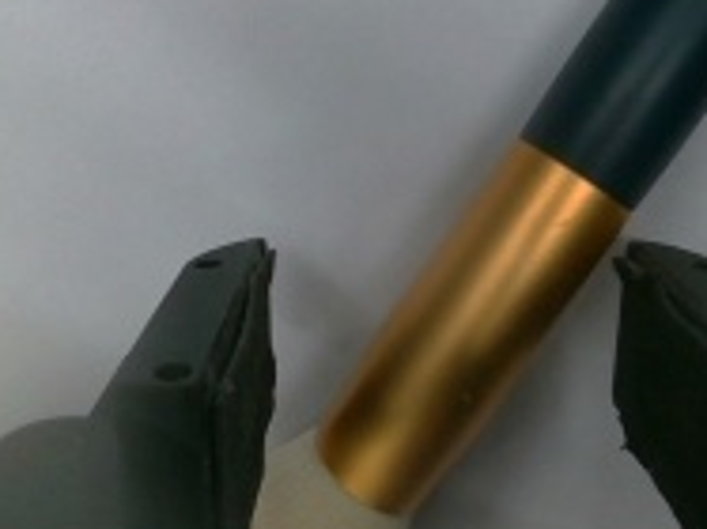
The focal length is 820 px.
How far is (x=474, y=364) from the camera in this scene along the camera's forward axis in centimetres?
9.9

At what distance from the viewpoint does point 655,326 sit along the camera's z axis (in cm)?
8.2

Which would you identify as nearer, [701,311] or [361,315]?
[701,311]

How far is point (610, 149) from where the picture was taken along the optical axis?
9.4cm

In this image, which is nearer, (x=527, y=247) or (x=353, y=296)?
(x=527, y=247)

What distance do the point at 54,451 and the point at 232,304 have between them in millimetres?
23

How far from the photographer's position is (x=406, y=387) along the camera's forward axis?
10.0cm

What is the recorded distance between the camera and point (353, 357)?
0.12 meters

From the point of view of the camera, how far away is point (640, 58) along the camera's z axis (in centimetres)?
9.3

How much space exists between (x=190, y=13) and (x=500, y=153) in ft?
0.15

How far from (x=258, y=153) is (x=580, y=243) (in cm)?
4.5

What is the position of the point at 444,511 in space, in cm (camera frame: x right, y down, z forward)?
(1.4, 3.7, 12.4)

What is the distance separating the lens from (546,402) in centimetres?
11.8

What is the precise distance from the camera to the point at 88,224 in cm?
11.9

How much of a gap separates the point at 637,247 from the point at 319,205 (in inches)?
1.68

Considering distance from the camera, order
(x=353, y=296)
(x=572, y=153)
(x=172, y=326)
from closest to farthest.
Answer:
(x=172, y=326)
(x=572, y=153)
(x=353, y=296)

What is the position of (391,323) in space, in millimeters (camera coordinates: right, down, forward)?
(5, 7, 103)

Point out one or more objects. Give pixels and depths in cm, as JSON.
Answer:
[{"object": "makeup brush", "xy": [557, 224], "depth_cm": 9.6}]
